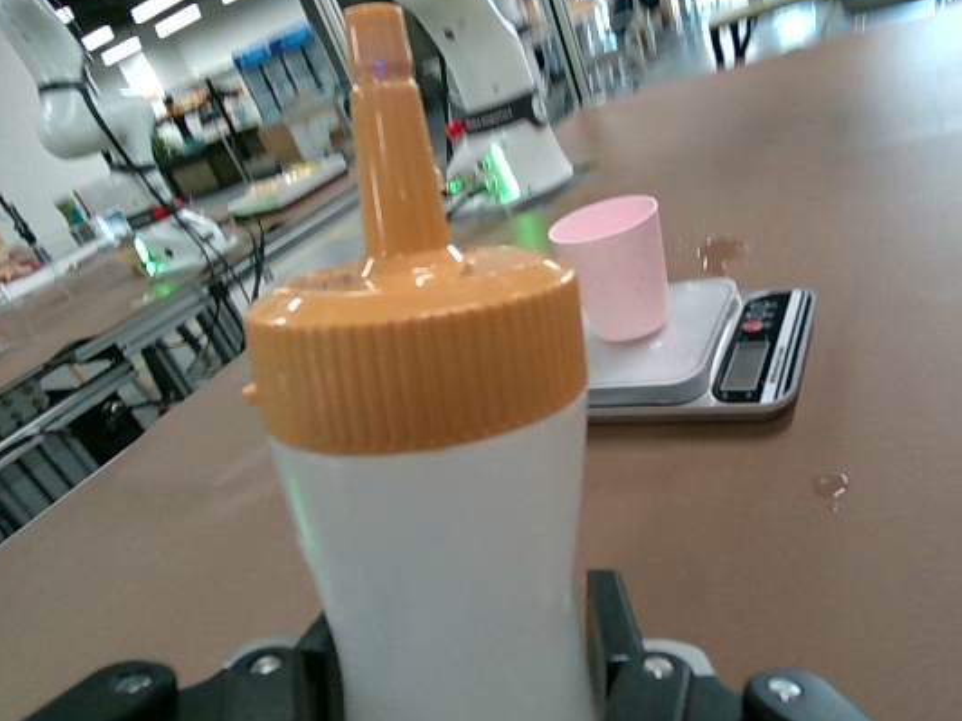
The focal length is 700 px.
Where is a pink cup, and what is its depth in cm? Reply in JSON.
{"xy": [613, 248], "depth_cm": 44.2}
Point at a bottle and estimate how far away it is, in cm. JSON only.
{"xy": [420, 374], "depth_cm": 9.0}
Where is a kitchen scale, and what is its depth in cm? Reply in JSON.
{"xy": [726, 358], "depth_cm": 45.6}
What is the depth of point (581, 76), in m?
1.82
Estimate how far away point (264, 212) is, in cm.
186.0
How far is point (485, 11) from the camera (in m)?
0.95
